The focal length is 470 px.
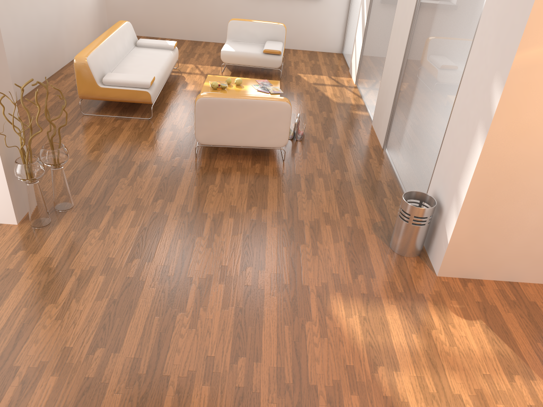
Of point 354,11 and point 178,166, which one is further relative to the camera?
point 354,11

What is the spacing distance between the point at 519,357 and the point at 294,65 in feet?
19.5

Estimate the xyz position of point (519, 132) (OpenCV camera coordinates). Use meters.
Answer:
(1.50, -0.43, 2.84)

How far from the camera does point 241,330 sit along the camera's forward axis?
2.86m

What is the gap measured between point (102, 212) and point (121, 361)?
152 centimetres

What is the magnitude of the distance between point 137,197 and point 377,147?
8.92 feet

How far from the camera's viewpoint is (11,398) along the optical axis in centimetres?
236

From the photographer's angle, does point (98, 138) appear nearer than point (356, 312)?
No

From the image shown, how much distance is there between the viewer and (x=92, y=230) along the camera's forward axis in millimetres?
3569

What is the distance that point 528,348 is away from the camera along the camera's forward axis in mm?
2927

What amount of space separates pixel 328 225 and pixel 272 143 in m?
1.17

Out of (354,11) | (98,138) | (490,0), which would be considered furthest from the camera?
(354,11)

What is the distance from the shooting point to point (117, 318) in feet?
9.37

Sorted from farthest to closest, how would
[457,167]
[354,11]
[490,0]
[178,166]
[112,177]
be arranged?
[354,11] → [178,166] → [112,177] → [457,167] → [490,0]

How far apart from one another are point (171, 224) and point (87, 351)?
1.30m

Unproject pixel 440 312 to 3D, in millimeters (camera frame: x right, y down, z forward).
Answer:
(1127, 728, 3128)

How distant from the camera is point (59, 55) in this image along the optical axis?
6.60 metres

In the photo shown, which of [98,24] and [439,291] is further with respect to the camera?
[98,24]

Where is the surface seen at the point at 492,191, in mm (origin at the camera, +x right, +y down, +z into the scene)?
(1436, -81, 3058)

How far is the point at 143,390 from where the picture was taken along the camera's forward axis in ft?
8.07

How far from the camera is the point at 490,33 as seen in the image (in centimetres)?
290

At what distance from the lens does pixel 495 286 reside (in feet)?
11.2

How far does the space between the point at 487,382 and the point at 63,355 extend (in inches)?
94.1
